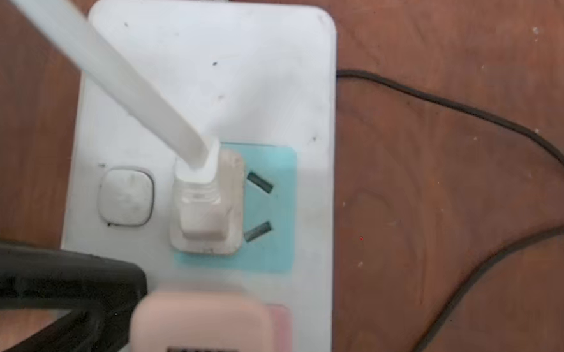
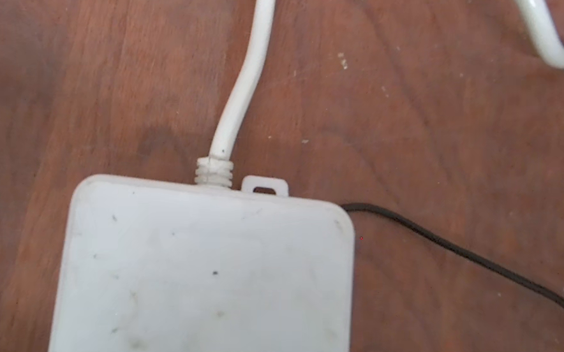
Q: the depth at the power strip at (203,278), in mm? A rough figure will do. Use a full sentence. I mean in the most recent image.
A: Along the camera's viewing axis, the power strip at (203,278) is 106 millimetres out.
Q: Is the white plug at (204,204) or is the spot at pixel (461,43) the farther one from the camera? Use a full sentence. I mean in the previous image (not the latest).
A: Measured from the camera, the farther of the white plug at (204,204) and the spot at pixel (461,43) is the spot at pixel (461,43).
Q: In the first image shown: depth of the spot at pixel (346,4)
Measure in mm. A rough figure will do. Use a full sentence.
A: The distance between the lens and the spot at pixel (346,4) is 174 millimetres.
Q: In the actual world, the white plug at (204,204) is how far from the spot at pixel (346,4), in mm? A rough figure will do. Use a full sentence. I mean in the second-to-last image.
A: Taking depth into account, the white plug at (204,204) and the spot at pixel (346,4) are 109 millimetres apart.
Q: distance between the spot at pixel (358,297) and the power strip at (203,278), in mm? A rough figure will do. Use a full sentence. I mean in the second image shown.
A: The 3D distance between the spot at pixel (358,297) and the power strip at (203,278) comes to 63 millimetres.
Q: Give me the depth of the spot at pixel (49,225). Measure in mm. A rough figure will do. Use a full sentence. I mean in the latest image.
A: The spot at pixel (49,225) is at a depth of 131 millimetres.
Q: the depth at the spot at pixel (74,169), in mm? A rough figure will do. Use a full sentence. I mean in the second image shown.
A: The estimated depth of the spot at pixel (74,169) from the camera is 136 millimetres.
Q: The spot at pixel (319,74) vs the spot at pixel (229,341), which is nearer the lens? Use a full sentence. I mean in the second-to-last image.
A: Comparing the spot at pixel (319,74) and the spot at pixel (229,341), the smaller distance from the camera belongs to the spot at pixel (229,341).
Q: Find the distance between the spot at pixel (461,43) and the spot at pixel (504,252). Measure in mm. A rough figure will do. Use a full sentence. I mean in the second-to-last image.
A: distance from the spot at pixel (461,43) to the spot at pixel (504,252) is roughly 74 millimetres
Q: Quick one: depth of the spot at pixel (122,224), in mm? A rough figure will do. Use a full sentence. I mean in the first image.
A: The photo places the spot at pixel (122,224) at a depth of 114 millimetres.
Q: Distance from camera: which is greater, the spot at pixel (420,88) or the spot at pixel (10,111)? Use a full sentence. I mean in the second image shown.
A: Out of the spot at pixel (420,88) and the spot at pixel (10,111), the one further from the camera is the spot at pixel (420,88).
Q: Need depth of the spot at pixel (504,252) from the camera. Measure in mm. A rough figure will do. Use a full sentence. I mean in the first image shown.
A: Judging by eye, the spot at pixel (504,252) is 167 millimetres from the camera.
